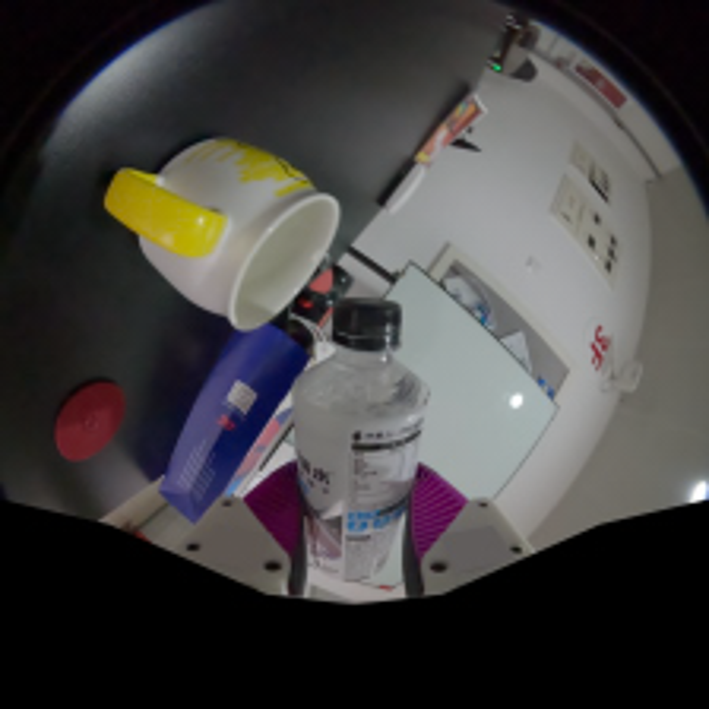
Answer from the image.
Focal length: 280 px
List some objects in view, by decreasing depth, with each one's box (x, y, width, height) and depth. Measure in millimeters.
1. blue box: [161, 326, 146, 196], 339 mm
2. white and yellow mug: [104, 139, 235, 193], 85 mm

